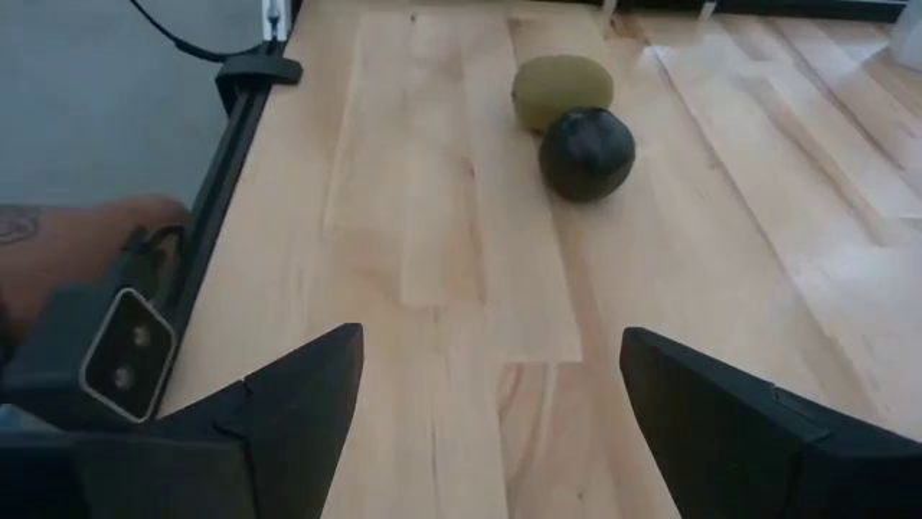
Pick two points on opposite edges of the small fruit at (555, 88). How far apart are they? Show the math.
Actual size: about 6.8 cm
Edges: (514, 104), (606, 69)
Size in pixels = sqrt((606 - 514)^2 + (104 - 69)^2) = 98 px
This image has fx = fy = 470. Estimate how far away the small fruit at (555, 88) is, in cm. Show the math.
Distance = focal length * actual size / size in pixels = 470 * 6.8 / 98 = 32.6 cm
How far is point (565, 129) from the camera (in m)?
0.278
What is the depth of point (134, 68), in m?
1.736
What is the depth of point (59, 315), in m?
0.167
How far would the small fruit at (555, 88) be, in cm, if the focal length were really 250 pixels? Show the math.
Distance = focal length * actual size / size in pixels = 250 * 6.8 / 98 = 17.3 cm
